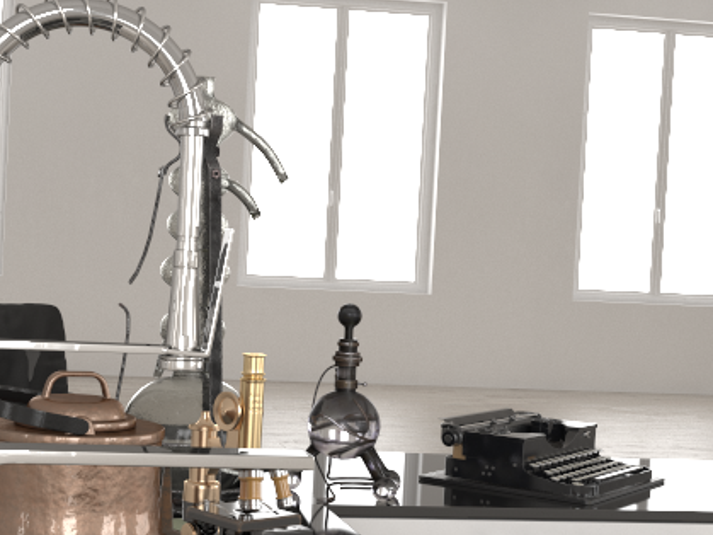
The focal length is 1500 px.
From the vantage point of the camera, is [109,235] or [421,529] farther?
[109,235]

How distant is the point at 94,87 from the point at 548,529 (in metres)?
10.9

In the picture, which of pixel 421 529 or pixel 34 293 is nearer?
pixel 421 529

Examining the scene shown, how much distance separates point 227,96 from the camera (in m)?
13.1

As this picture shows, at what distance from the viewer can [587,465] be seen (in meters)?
2.82

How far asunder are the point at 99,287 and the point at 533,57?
4.44m

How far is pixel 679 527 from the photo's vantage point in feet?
8.21

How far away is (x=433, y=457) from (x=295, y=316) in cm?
1045

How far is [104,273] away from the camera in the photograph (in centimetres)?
1293

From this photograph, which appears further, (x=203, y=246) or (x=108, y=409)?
(x=203, y=246)

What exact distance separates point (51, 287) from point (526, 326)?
433cm

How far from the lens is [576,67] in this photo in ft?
45.8

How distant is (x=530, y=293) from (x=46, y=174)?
14.8 ft

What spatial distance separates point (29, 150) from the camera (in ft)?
41.8

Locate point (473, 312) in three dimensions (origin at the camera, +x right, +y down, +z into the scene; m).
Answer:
(1.05, 0.41, 13.78)

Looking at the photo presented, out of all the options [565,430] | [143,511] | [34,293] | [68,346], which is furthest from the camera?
[34,293]

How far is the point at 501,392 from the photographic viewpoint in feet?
44.0

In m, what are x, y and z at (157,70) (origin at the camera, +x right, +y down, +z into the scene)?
(-1.73, -1.71, 12.99)

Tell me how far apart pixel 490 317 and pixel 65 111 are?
4.25 meters

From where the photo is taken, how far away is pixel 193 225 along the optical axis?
1.04m

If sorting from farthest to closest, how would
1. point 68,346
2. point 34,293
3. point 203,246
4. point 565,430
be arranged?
1. point 34,293
2. point 565,430
3. point 203,246
4. point 68,346

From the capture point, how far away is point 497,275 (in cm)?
1382

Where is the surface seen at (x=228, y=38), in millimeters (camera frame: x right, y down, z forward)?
(-1121, -2002, 13137)
